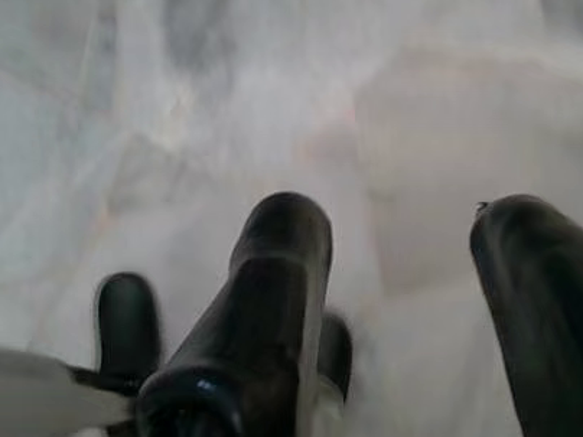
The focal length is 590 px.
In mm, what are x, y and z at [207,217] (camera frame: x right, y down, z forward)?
(-93, -2, 644)

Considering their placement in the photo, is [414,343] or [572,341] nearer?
[572,341]

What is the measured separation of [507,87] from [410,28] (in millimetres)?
122

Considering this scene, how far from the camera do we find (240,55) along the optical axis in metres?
0.64

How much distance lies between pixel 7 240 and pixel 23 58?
0.706 ft

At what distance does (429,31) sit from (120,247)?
41.6cm

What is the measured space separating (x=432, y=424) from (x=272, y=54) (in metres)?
0.43

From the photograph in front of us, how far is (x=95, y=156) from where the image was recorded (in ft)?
2.17

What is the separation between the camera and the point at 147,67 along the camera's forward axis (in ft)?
2.16

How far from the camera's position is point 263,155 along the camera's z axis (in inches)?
25.09

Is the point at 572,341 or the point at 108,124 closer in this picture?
the point at 572,341

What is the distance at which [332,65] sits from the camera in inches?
24.79

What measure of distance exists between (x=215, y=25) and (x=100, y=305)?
33.3cm

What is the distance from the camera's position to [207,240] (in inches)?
25.33

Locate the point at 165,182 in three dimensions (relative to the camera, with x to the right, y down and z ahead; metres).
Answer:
(-0.141, -0.041, 0.651)

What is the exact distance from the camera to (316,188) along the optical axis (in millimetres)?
629

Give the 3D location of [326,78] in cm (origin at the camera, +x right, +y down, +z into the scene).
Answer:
(3.8, -15.4, 63.0)

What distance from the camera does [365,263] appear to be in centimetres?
62.0

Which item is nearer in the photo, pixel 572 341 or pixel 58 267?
pixel 572 341

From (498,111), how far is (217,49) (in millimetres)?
317

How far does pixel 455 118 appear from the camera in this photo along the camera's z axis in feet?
2.00
